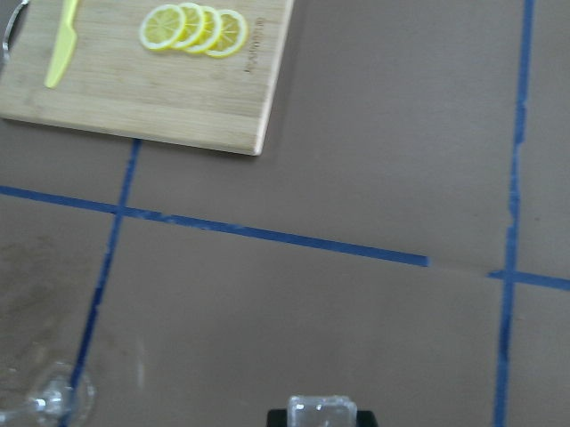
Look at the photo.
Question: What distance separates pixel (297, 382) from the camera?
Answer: 38.3 cm

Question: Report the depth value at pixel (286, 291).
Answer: 40.4 cm

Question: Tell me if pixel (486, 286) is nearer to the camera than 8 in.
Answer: no

